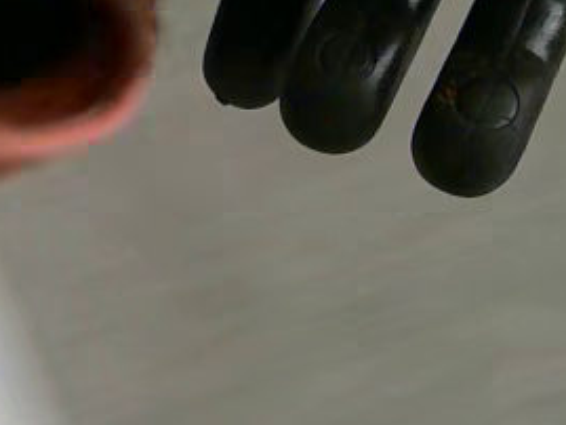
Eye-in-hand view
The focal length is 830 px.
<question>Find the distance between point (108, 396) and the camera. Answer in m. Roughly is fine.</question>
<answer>about 0.61 metres</answer>
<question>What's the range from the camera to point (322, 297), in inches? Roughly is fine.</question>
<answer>about 23 inches</answer>
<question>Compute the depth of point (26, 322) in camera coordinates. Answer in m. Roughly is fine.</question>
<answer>about 0.57 metres</answer>
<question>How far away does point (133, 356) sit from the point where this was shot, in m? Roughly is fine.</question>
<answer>about 0.60 metres</answer>
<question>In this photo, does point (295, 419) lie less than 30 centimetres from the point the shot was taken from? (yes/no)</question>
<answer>no</answer>
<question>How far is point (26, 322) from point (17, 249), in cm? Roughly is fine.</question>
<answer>about 6 centimetres</answer>
